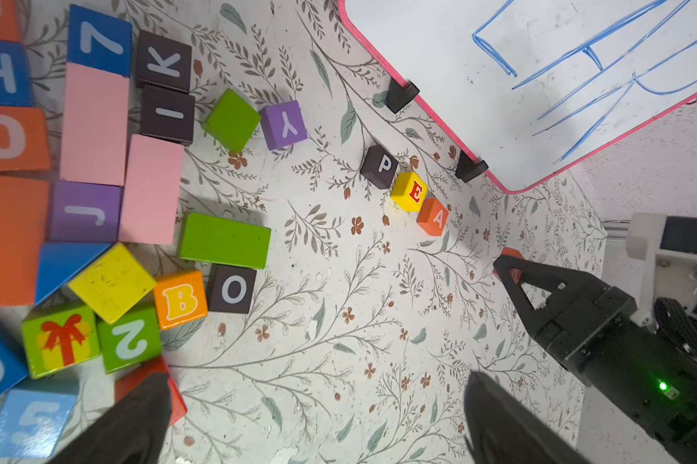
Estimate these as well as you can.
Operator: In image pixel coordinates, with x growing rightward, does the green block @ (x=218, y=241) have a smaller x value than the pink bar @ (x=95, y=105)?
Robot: no
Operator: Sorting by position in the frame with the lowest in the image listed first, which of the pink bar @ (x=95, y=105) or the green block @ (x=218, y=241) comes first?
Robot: the green block
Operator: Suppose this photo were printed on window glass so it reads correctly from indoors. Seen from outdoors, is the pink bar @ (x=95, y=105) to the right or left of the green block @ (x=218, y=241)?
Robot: right
